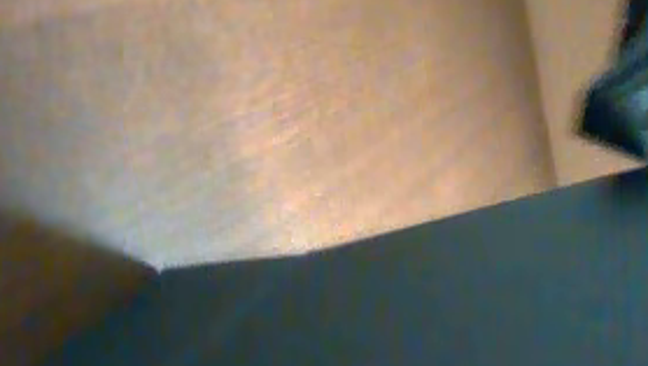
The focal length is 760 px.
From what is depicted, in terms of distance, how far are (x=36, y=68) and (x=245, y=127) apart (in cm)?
14.2

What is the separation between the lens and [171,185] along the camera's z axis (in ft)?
1.205

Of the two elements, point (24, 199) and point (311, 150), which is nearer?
point (24, 199)

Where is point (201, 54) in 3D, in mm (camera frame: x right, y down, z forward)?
(-65, -67, 401)

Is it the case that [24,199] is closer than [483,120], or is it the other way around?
[24,199]

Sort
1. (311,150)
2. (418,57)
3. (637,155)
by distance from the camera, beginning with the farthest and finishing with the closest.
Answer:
(418,57), (311,150), (637,155)

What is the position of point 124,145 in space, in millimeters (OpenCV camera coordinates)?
(-92, -17, 344)

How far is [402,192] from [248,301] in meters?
0.327

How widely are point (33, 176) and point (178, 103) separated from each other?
0.100 metres

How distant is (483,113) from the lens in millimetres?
776

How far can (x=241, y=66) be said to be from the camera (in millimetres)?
429

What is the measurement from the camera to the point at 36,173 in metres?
0.299

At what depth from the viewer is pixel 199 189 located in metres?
0.386

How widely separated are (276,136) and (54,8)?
0.540ft

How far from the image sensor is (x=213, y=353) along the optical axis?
24.8 centimetres

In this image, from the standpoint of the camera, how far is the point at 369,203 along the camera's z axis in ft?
1.790

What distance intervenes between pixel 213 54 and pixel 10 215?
0.523 feet

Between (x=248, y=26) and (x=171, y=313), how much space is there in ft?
0.669

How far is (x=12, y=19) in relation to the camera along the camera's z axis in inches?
11.79

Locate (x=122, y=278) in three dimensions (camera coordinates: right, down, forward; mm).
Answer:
(-90, 43, 332)

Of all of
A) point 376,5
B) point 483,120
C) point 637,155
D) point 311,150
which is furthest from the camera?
point 483,120

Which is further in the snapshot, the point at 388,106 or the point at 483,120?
the point at 483,120

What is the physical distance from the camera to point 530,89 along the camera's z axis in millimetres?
928
